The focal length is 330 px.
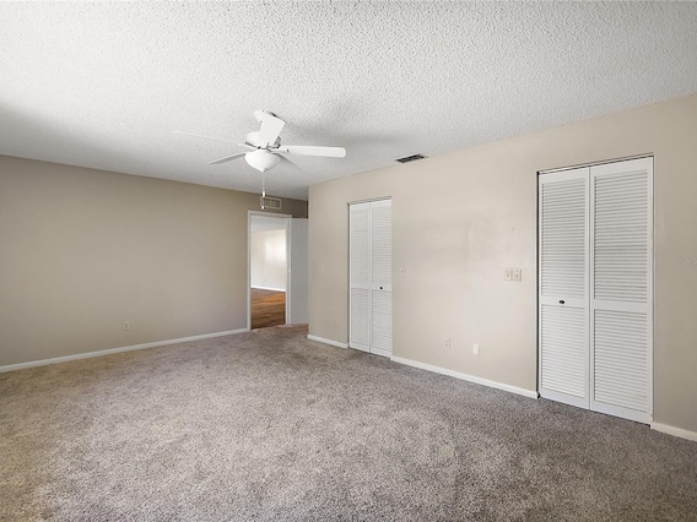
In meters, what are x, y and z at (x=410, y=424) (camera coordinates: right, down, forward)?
(0.47, 1.27, 2.62)

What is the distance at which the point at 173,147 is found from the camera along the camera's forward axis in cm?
344

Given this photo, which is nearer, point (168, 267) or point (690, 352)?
point (690, 352)

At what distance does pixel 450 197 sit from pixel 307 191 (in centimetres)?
282

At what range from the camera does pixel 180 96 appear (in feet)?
7.70

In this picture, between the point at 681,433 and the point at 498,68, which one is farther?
the point at 681,433

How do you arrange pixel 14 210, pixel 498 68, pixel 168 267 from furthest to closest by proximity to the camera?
pixel 168 267, pixel 14 210, pixel 498 68

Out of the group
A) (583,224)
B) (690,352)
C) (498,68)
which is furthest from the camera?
(583,224)

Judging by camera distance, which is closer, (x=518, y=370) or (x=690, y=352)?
(x=690, y=352)

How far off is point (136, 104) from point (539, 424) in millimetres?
3955

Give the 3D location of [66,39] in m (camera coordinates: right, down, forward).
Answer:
(-1.51, -1.18, 1.71)

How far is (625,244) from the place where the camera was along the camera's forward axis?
2782 mm

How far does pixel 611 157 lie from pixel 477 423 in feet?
7.83

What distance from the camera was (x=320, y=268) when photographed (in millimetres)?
5253

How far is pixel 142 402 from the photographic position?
2887 mm

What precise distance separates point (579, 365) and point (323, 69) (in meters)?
3.15

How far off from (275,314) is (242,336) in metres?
1.99

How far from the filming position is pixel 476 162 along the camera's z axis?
11.7ft

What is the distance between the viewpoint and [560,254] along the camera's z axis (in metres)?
3.10

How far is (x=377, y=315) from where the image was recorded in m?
4.57

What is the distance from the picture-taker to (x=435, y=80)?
224cm

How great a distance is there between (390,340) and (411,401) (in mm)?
1349

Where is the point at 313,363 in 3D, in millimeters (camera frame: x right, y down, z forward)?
(-443, 1261, 4095)
